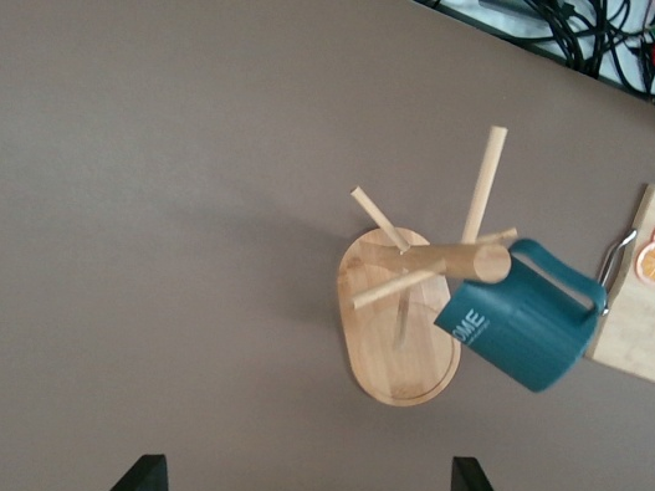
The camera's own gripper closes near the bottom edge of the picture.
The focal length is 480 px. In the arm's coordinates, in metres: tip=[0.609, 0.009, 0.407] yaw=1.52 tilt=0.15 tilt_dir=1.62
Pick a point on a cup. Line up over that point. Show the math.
Cup: pixel (530, 331)
Going straight down, the gripper lands at: (278, 332)
Error right in the image ≈ 0.171 m
Error up in the image ≈ 0.028 m
Image right, in the arm's axes = (cos(yaw), sin(yaw)) = (cos(1.52), sin(1.52)) = (0.051, 0.999)
Image up, in the arm's axes = (-sin(yaw), cos(yaw)) = (-0.999, 0.051)
Move = error right * image right + error up * image up = 0.171 * (0.051, 0.999) + 0.028 * (-0.999, 0.051) = (-0.019, 0.172) m
Goal = tip + move = (0.609, 0.009) + (-0.019, 0.172) = (0.590, 0.181) m
Length of the move = sqrt((-0.019)^2 + 0.172^2) = 0.173 m
Lined up before the move (within 0.02 m)? 0.173 >= 0.02, so no
